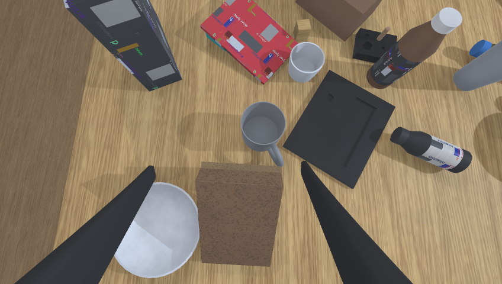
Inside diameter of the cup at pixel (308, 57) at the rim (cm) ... 6
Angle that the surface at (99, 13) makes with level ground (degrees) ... 90
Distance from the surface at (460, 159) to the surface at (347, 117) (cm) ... 19
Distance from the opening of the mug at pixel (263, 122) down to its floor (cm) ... 7
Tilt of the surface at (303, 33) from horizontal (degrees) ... 90
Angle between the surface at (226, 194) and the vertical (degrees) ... 50
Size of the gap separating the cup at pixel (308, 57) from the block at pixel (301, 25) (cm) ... 3
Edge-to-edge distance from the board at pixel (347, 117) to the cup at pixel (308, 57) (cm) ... 2
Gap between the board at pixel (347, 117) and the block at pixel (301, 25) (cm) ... 8
